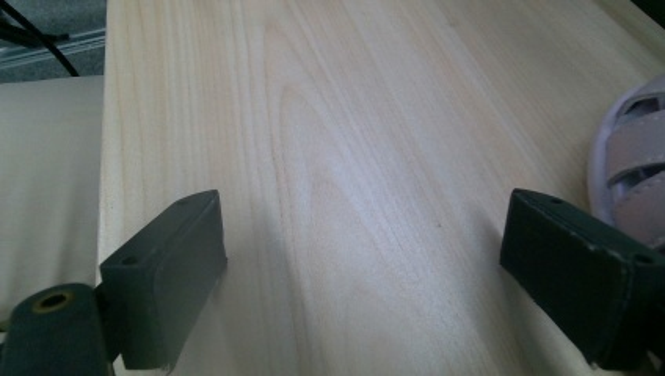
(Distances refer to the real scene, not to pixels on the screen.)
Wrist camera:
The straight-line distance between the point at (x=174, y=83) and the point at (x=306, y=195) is seven centimetres.
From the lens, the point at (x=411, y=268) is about ten centimetres away.
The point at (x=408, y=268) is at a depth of ten centimetres.
